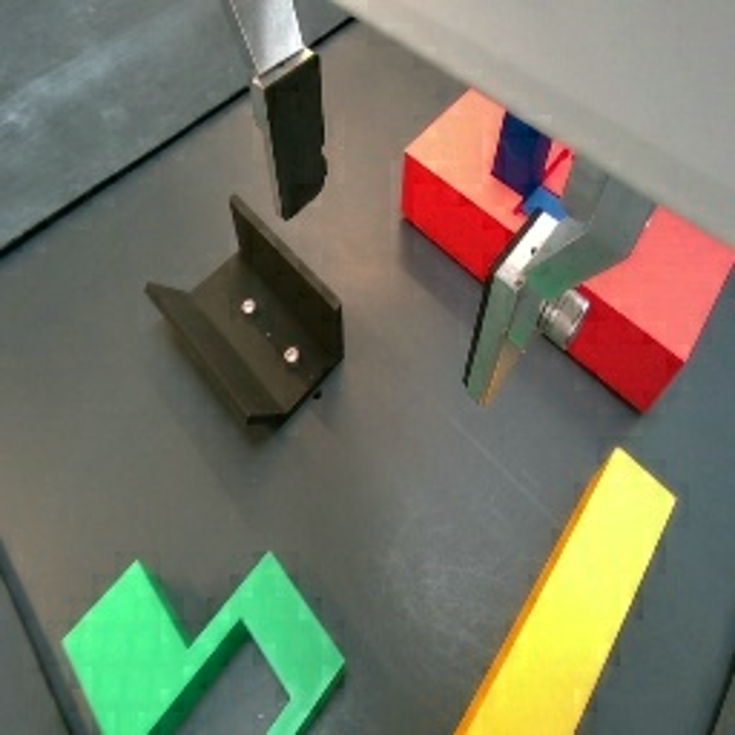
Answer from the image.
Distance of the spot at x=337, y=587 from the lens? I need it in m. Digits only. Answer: 0.272
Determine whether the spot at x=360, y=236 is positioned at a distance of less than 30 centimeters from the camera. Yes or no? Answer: no
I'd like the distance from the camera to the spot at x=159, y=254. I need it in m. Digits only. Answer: 0.388
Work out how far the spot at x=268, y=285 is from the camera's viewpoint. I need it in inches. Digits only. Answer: 14.3
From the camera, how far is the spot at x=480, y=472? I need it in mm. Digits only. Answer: 303
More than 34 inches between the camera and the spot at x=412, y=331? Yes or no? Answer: no
